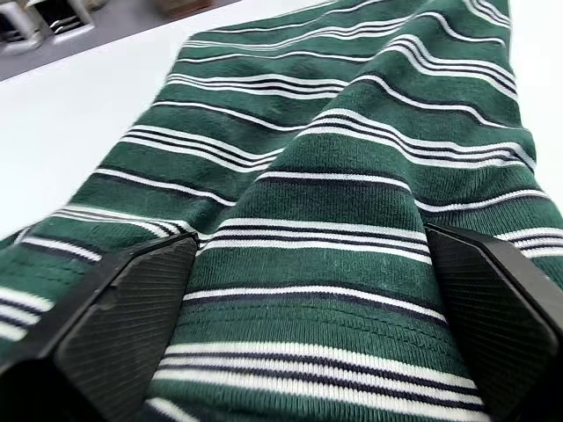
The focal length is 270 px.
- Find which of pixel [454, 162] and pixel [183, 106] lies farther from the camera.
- Pixel [183, 106].
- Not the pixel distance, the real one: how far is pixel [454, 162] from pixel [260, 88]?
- 106 millimetres.
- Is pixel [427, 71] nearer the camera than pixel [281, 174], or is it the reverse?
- Pixel [281, 174].
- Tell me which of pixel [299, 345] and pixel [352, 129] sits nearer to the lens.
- Pixel [299, 345].
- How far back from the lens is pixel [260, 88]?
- 149 millimetres.
